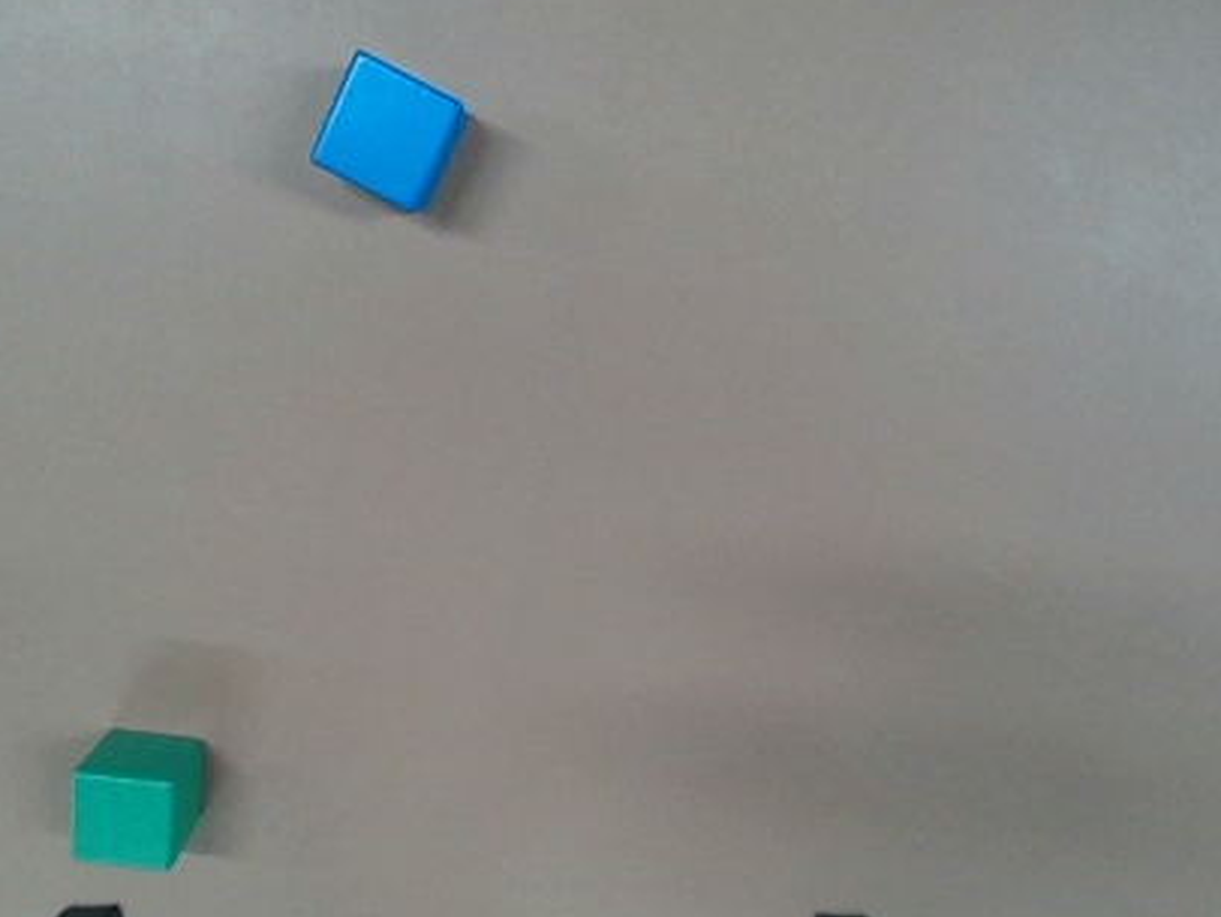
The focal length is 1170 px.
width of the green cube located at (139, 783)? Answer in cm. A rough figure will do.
6 centimetres
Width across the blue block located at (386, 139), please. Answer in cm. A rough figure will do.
5 centimetres
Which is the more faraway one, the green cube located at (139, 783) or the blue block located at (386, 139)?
The green cube
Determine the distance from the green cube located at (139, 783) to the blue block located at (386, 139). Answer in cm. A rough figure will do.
32 centimetres
